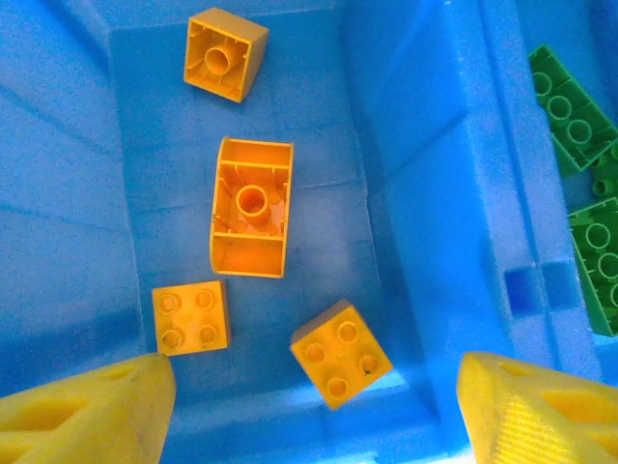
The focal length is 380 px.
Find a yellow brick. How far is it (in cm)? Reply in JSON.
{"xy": [335, 347], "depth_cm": 16.0}
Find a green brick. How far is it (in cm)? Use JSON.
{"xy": [584, 134], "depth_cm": 19.5}
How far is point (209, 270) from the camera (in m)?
0.197
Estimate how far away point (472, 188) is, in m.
0.100
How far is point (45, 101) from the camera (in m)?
0.139
